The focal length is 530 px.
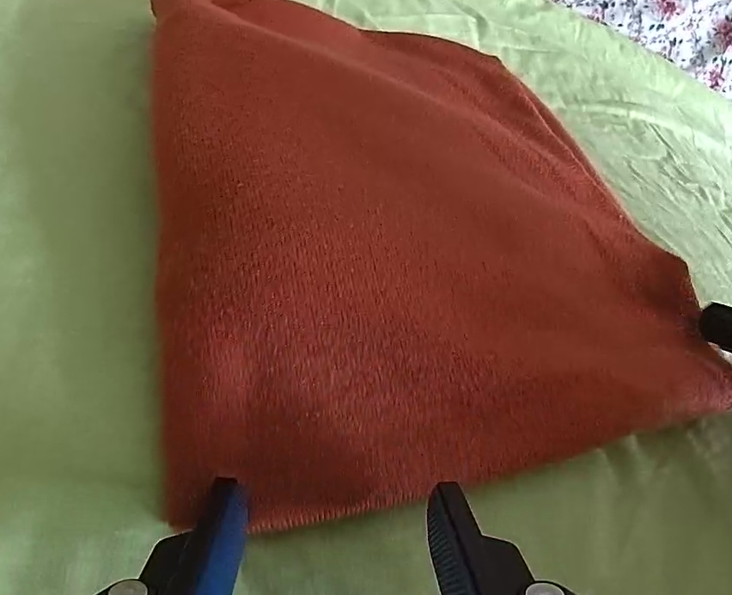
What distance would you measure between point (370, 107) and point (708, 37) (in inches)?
29.98

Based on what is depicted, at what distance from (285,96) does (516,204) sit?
10.8 centimetres

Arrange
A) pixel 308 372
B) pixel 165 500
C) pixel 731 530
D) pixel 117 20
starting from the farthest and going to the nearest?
1. pixel 117 20
2. pixel 731 530
3. pixel 308 372
4. pixel 165 500

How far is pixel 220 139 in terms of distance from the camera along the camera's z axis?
175 millimetres

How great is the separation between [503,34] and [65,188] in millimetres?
476

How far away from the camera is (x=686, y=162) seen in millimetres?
480

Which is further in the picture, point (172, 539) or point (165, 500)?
point (165, 500)

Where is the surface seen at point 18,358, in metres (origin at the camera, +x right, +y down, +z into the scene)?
(-0.102, 0.015, 0.132)

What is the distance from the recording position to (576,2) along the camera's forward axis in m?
0.603

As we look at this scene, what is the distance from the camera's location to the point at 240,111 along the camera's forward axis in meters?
0.189

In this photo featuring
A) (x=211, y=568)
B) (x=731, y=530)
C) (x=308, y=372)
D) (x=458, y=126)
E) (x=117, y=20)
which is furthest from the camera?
(x=117, y=20)

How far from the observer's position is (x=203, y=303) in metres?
0.140

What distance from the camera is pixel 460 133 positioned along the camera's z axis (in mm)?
250

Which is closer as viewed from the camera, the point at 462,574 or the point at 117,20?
the point at 462,574

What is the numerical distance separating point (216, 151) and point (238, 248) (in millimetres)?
43

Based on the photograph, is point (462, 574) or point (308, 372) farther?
point (308, 372)

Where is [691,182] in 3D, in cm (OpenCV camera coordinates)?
(31.9, -12.1, 44.5)

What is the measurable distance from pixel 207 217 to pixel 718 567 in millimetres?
239

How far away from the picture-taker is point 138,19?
0.304 metres

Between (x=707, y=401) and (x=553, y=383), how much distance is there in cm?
9.2

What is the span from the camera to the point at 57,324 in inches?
5.66

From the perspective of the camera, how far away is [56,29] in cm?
26.9

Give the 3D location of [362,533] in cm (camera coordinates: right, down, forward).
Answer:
(0.0, 6.4, 13.5)
